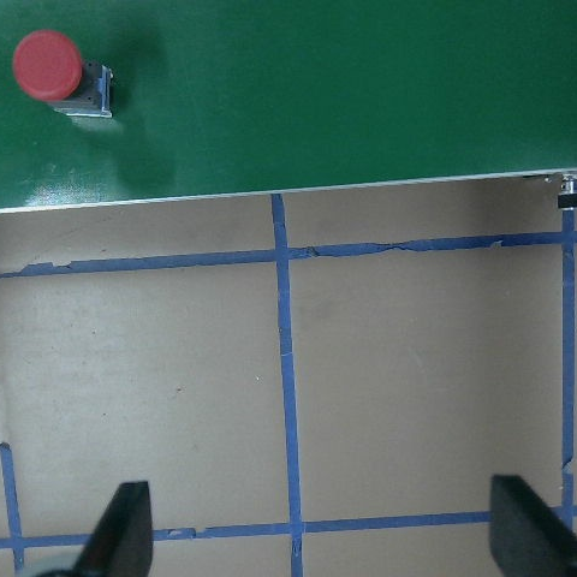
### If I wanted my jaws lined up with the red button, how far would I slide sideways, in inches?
Roughly 6 in to the left.

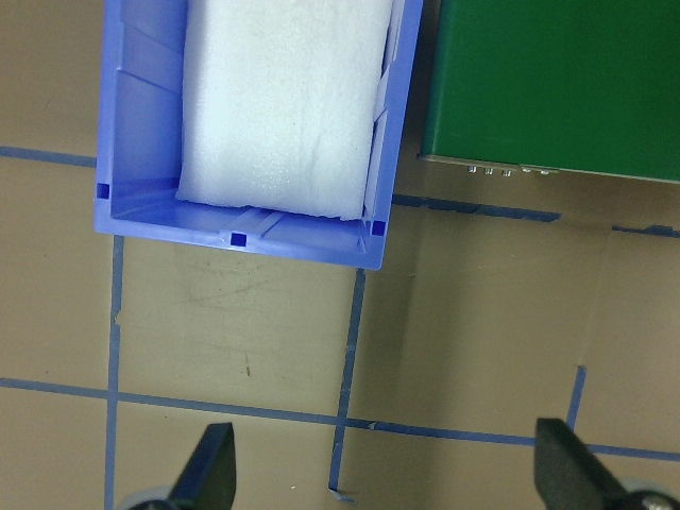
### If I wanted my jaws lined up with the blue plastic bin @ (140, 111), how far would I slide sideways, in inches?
Roughly 6 in to the left.

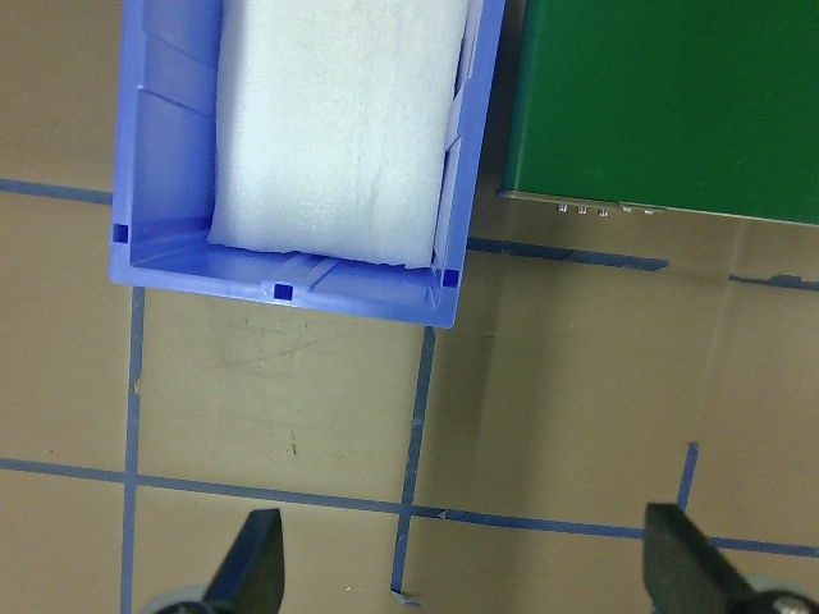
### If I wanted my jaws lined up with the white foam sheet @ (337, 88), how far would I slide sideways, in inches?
Roughly 3 in to the left.

